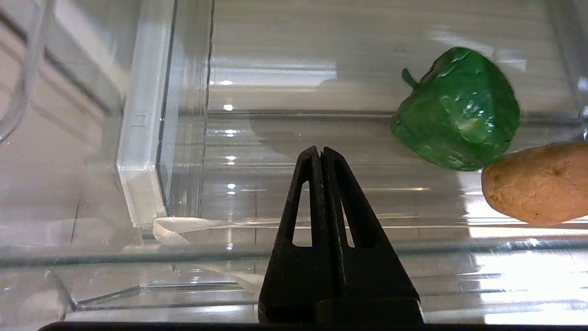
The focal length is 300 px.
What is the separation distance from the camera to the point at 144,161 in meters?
0.180

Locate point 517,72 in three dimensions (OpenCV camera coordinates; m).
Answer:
(0.220, -0.090, 0.296)

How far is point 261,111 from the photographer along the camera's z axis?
0.272m

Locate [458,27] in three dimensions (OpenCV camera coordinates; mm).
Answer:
(155, -130, 284)

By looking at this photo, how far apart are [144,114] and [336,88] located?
0.521ft

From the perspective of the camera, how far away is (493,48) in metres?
0.291

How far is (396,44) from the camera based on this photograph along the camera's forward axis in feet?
0.898

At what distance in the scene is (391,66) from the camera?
0.274 m

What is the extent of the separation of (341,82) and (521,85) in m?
0.187

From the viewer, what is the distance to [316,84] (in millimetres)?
270

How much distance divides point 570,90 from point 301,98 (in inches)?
10.90

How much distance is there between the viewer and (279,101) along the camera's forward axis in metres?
0.270

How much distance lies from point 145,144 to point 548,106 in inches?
14.59

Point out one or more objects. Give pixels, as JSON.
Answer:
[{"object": "green pepper", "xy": [457, 111]}]

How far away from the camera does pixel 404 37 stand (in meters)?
0.276
